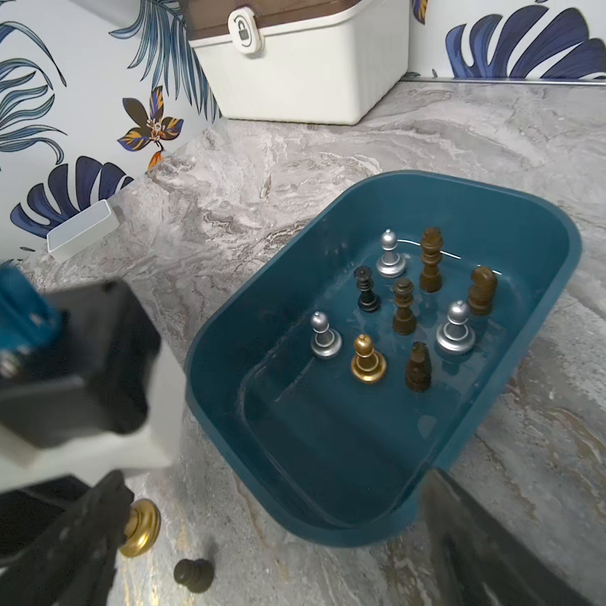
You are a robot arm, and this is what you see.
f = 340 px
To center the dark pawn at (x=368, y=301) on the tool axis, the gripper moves 2.9in to the right and 1.7in down.
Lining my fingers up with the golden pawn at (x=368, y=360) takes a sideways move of 2.5in to the right.
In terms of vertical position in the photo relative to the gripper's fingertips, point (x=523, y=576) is further down.
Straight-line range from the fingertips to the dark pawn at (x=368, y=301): 8.2in.
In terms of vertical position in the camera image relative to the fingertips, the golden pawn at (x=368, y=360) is further up.
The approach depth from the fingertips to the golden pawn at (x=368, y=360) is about 5.3in.
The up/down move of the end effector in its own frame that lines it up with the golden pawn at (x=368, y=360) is 2.3in down.
